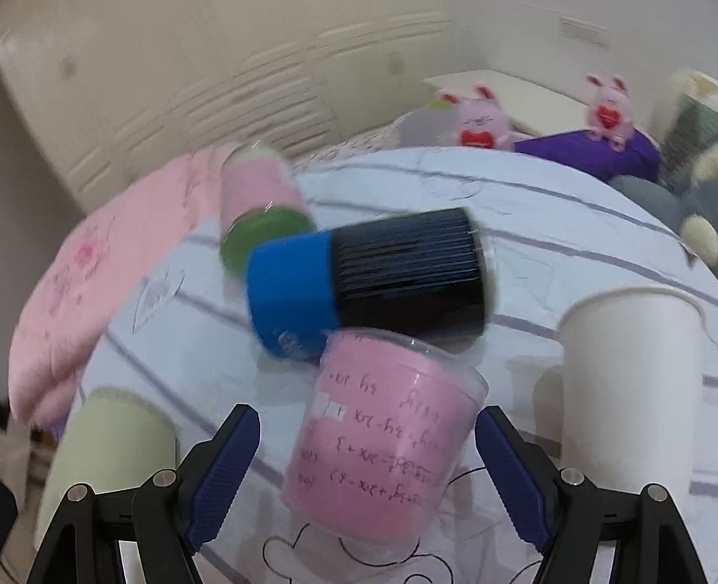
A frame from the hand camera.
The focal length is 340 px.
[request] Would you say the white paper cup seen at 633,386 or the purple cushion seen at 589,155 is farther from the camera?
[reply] the purple cushion
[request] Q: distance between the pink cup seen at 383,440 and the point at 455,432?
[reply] 26 mm
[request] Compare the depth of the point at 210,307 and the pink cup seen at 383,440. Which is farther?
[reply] the point at 210,307
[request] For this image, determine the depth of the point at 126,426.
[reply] 128 mm
